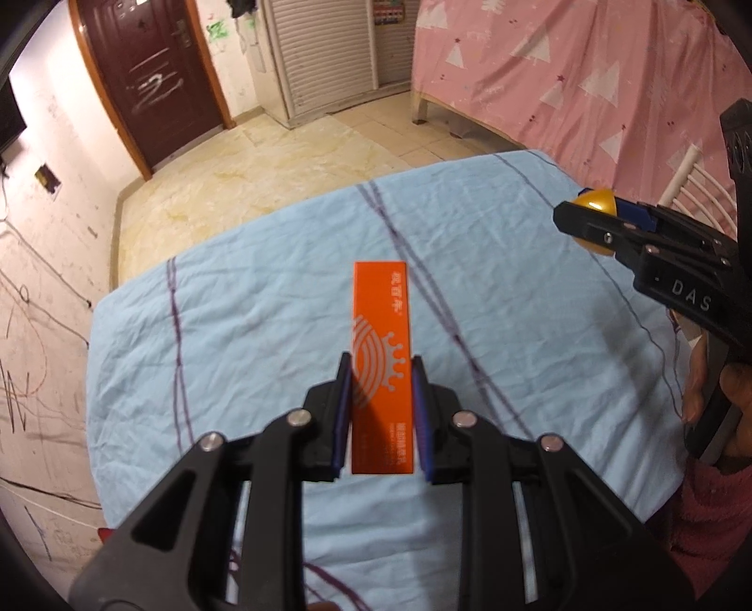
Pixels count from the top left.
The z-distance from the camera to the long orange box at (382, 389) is 10.6 cm.
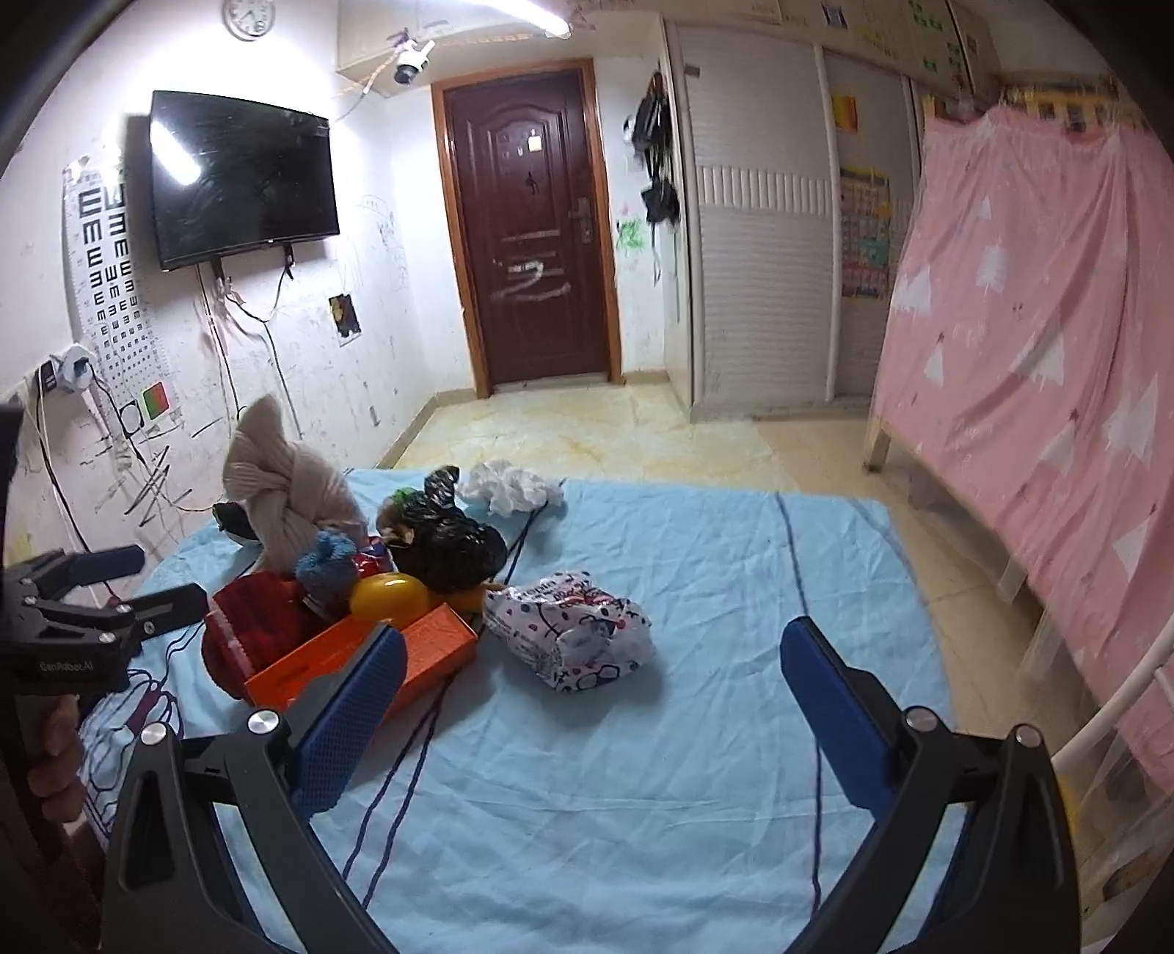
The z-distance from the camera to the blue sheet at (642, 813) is 13.6 cm.
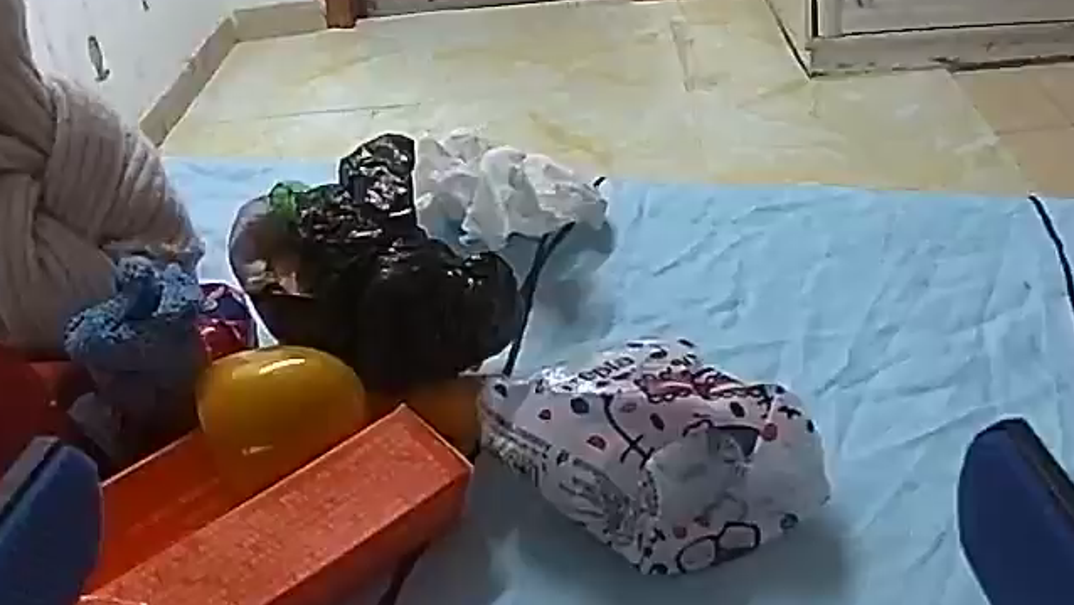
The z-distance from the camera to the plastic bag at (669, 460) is 20.9 cm.
